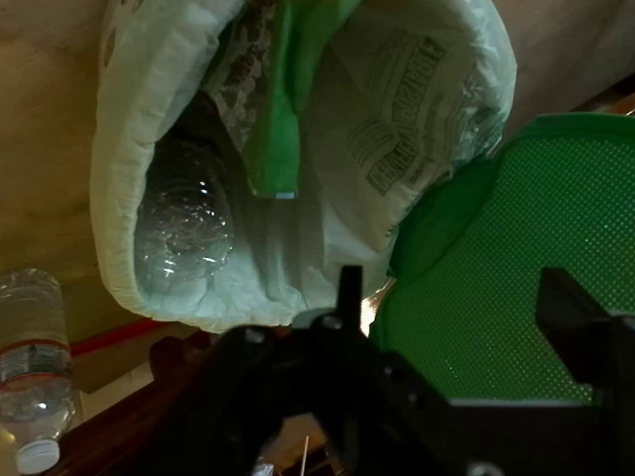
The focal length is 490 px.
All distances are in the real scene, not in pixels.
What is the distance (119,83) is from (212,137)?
173mm

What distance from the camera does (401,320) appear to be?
1.187 ft

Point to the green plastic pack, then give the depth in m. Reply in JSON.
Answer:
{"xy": [278, 132], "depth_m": 0.223}

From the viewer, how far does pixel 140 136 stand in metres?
0.237

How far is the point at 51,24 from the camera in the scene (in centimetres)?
38.0

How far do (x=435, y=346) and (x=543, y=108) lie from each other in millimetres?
524

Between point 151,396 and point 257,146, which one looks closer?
point 257,146

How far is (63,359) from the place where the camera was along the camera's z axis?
0.450 m

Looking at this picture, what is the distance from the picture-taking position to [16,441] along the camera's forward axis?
40.2 cm

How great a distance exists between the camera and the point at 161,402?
20.34 inches

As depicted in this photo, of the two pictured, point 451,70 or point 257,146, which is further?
point 451,70

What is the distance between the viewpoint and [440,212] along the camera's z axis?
0.333m

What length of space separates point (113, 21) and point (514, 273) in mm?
311

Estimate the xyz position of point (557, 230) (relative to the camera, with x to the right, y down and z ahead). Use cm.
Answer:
(14.1, -0.5, 27.4)

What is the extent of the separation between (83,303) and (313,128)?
36.7 centimetres

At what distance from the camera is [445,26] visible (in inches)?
10.33

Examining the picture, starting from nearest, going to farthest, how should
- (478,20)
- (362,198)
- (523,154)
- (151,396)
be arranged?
(478,20) < (523,154) < (362,198) < (151,396)

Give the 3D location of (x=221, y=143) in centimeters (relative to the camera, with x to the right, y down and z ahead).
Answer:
(-7.9, -7.9, 41.3)
